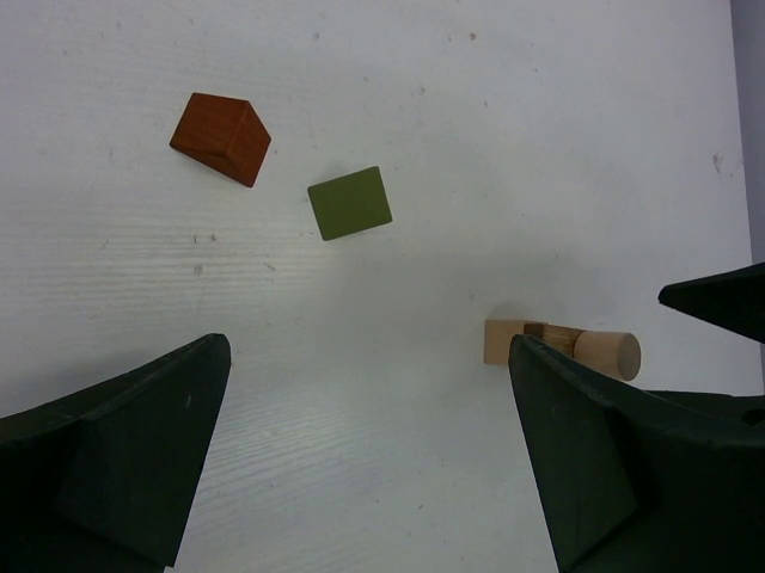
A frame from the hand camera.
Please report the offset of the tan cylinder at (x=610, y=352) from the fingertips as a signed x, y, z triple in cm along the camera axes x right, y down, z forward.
(14.3, 1.4, 13.5)
